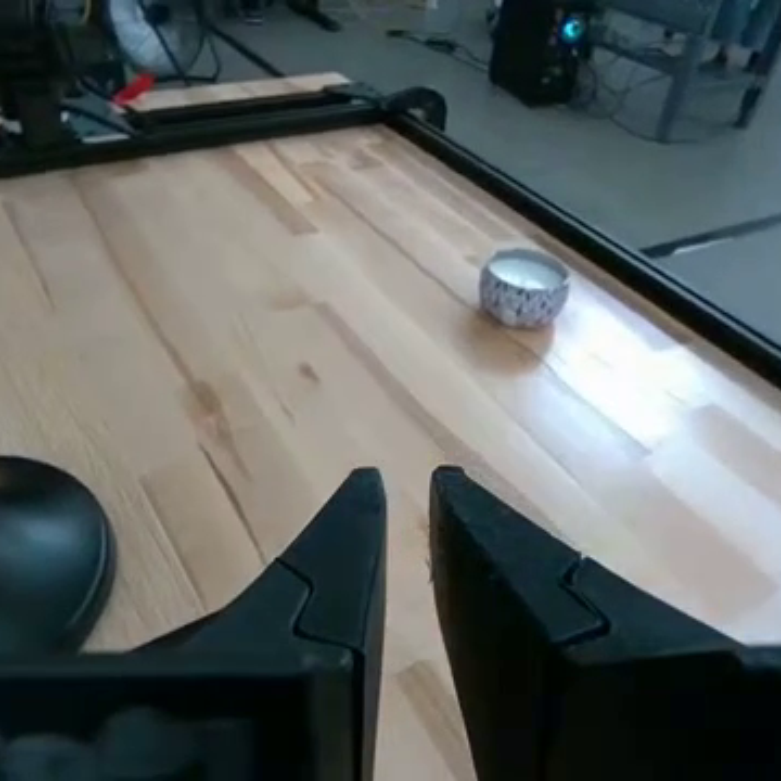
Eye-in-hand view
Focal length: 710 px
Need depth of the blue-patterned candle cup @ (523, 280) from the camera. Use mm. 492 millimeters
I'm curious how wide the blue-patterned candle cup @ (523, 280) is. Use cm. 6.1 centimeters
